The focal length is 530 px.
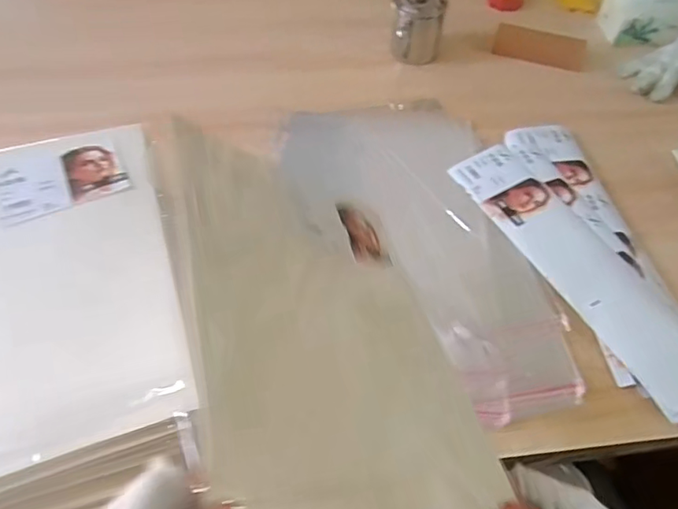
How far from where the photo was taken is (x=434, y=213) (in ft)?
2.25

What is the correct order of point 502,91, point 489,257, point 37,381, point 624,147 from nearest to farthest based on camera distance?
point 37,381, point 489,257, point 624,147, point 502,91

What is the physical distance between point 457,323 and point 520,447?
14.3 centimetres

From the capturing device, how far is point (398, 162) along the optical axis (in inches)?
28.70

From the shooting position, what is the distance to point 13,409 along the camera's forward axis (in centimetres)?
41.2

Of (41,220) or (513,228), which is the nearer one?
(41,220)

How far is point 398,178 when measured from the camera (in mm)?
715

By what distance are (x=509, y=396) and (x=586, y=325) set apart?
5.11 inches

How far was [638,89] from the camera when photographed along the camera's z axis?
81.9 centimetres

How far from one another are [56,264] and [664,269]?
691 millimetres

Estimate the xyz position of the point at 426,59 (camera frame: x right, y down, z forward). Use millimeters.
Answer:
(146, -325, 881)

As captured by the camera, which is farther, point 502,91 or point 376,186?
point 502,91

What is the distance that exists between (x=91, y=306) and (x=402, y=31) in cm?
62.2

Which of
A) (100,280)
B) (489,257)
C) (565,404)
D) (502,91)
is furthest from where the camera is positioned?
(502,91)

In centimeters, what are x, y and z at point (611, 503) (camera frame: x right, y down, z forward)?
(57.4, 52.3, 111.4)

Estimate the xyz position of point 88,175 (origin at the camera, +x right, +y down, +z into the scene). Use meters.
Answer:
(-0.261, -0.083, 0.563)

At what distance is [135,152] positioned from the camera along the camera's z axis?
579 millimetres

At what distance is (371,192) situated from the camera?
2.274ft

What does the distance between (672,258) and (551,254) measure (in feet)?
0.56

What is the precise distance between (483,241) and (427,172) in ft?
0.42

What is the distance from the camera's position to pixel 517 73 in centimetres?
91.2

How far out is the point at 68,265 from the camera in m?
0.49

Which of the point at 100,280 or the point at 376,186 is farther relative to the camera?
the point at 376,186
